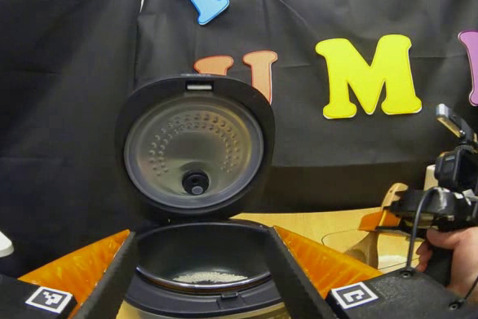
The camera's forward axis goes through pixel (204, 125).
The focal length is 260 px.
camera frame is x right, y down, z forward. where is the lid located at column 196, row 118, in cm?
(-0.9, -0.8, 31.5)
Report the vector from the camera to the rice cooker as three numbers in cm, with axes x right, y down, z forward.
(0.0, 16.6, 15.8)
